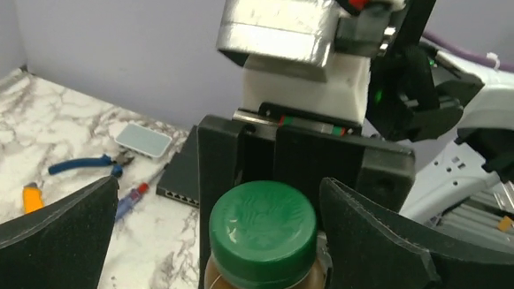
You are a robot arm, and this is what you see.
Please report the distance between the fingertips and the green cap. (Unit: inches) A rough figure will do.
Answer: 1 inch
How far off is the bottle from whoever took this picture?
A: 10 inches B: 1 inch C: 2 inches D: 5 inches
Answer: D
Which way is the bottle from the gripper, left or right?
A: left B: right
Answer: B
